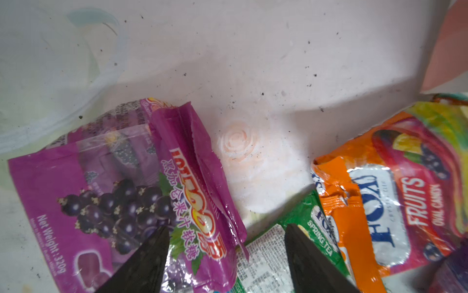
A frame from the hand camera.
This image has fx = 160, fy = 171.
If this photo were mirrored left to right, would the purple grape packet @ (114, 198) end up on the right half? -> yes
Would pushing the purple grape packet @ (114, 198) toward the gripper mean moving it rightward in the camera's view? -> yes
